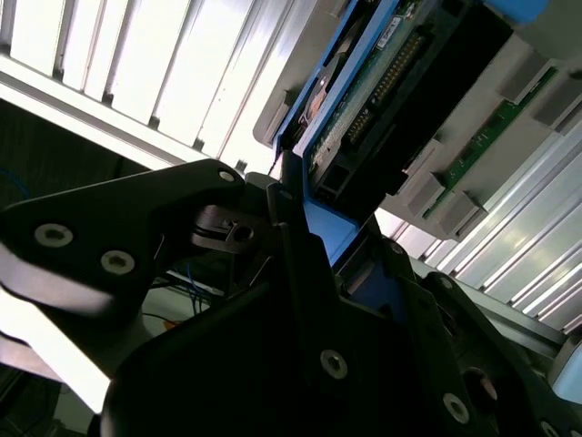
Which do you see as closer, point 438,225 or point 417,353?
point 417,353

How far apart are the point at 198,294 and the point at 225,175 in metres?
1.257

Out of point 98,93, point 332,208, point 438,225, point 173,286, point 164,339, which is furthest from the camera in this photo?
point 173,286

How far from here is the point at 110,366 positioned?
2.40 inches

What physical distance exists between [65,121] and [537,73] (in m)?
0.360

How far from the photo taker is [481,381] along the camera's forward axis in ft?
0.294

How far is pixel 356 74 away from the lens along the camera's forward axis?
0.131 m

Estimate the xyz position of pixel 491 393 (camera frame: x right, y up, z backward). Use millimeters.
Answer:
(49, -43, -87)

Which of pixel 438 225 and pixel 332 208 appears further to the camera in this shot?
pixel 438 225

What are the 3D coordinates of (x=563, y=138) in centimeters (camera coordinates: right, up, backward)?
(22.1, 6.3, -28.8)

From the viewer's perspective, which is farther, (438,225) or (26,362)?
(438,225)

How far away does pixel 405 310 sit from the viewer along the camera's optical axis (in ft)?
0.295

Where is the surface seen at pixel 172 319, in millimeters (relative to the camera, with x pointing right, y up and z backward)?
(-449, -391, -1369)

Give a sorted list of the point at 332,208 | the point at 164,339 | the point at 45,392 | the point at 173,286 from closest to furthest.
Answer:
1. the point at 164,339
2. the point at 332,208
3. the point at 173,286
4. the point at 45,392

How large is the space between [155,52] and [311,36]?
0.118 metres

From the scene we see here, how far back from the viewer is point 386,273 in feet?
0.355

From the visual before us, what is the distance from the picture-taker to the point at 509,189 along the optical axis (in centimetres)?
31.2

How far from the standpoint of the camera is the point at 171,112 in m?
0.292

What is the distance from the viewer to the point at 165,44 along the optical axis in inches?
10.47

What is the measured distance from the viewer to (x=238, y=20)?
0.255 m

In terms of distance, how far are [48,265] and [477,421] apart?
8.3 centimetres

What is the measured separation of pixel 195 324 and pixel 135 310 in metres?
0.012

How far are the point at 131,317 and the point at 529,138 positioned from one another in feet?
1.047
